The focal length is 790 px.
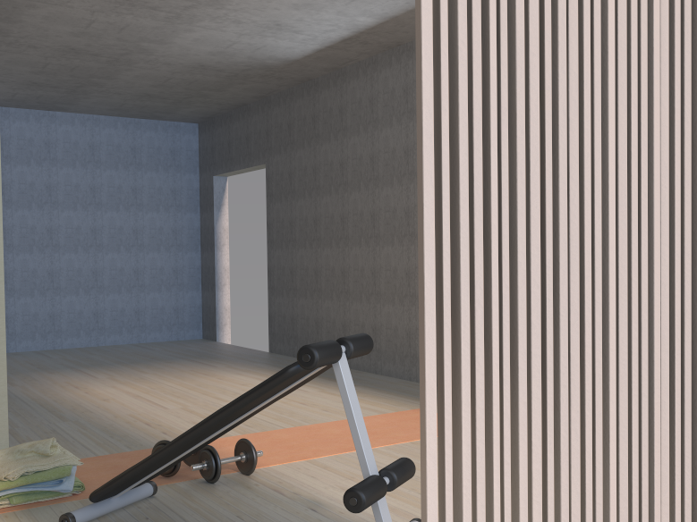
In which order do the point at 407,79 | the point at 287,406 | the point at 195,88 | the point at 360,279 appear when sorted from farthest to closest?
the point at 195,88 > the point at 360,279 > the point at 407,79 > the point at 287,406

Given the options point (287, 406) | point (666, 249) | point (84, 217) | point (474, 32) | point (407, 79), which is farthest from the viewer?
point (84, 217)

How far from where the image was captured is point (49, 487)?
3.37m

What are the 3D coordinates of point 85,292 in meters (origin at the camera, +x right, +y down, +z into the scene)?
(-3.12, 0.38, 9.48)

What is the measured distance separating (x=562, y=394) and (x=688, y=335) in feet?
1.11

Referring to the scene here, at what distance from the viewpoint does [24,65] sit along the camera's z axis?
713cm

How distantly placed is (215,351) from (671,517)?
25.2ft

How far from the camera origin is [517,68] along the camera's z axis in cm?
121

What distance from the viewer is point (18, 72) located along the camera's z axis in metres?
7.40

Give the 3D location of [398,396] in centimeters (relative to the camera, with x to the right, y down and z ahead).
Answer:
(37, 100, 581)

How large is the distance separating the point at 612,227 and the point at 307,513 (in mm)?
2229

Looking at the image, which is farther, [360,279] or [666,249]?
[360,279]

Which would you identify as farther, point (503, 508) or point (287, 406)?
point (287, 406)

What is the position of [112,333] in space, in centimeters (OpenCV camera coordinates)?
(-286, 89, 965)

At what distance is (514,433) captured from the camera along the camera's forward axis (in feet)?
4.03

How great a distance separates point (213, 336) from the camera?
9969 millimetres

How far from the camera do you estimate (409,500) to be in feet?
10.9

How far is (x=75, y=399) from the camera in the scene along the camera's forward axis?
5.89 metres

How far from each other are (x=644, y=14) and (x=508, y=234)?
1.64 ft

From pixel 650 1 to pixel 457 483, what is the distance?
89cm

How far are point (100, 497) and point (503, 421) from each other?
7.52 ft

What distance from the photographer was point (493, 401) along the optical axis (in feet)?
3.87

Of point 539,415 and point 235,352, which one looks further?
point 235,352
